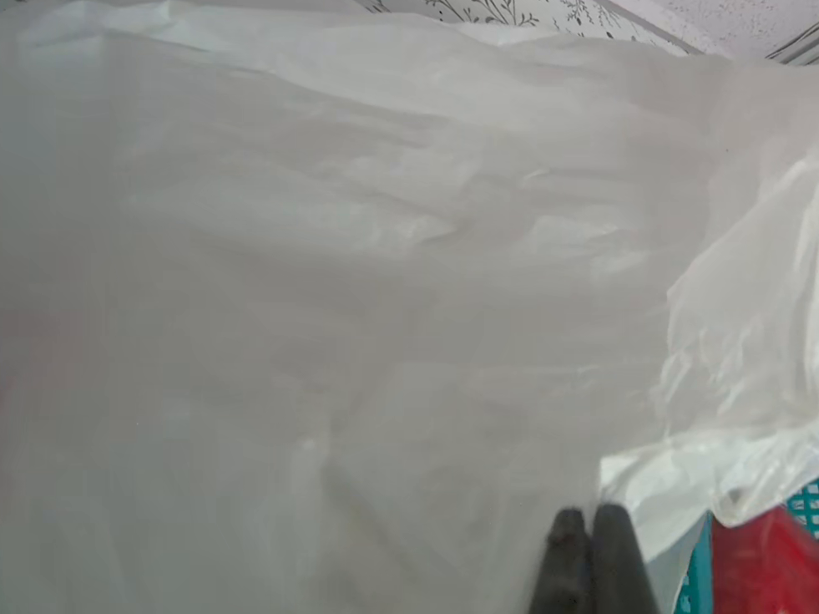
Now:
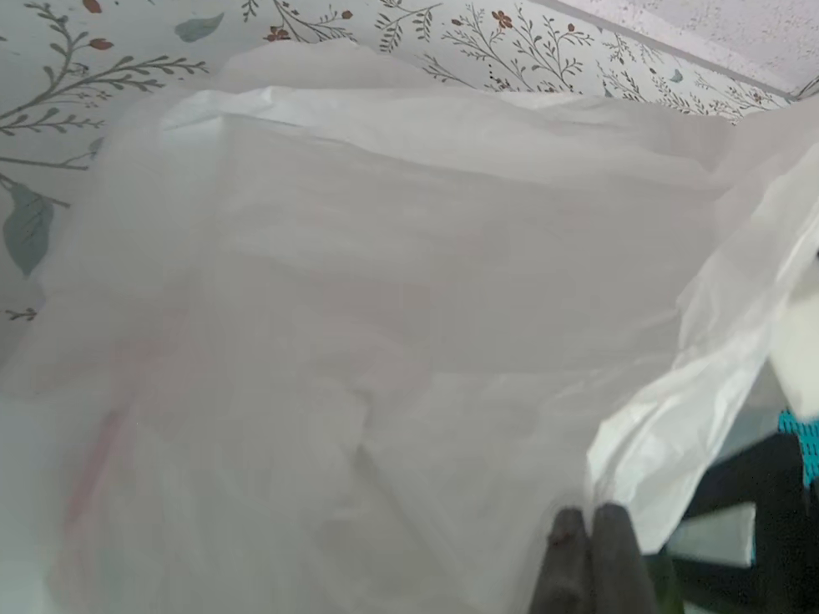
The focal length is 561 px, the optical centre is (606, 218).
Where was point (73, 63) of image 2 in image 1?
out of view
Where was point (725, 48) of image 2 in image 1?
[681, 18]
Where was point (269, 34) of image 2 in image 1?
out of view
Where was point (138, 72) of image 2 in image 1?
out of view
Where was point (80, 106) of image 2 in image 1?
out of view
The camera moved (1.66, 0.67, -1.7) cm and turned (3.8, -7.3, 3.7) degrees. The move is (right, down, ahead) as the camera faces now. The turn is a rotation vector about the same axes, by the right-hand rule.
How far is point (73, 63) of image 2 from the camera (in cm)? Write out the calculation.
In image 1: out of view, so can't triangulate
Depth by eye ≈ 27.7 cm
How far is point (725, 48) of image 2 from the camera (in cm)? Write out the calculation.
In image 1: (681, 18)
Lens distortion: small, but non-square pixels can throw off triangulation
Depth by eye ≈ 69.2 cm
